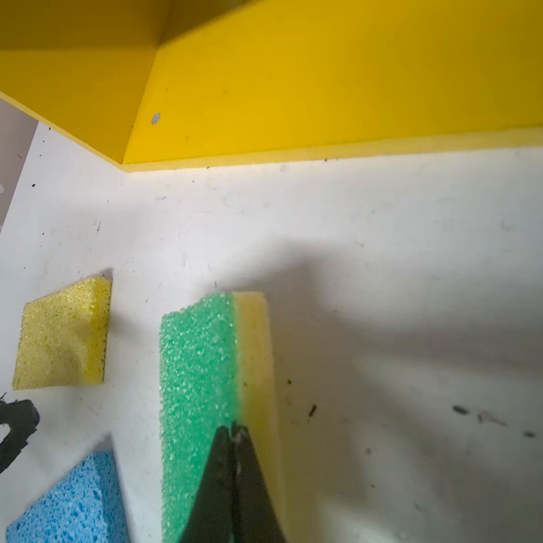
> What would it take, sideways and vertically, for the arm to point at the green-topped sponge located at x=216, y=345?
Left 0.4 cm and up 1.1 cm
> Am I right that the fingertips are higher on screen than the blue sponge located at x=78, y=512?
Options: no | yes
yes
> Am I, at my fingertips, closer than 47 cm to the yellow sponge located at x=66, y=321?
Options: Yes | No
Yes
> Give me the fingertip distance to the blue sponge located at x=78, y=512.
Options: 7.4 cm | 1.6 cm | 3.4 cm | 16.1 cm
16.1 cm
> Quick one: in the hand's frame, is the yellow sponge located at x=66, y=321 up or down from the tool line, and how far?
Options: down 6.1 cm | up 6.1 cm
down 6.1 cm
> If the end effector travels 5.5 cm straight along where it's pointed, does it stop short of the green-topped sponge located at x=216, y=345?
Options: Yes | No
No
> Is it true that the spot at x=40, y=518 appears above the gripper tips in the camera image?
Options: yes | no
no
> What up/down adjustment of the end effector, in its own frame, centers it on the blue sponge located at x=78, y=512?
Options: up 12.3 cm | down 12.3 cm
down 12.3 cm
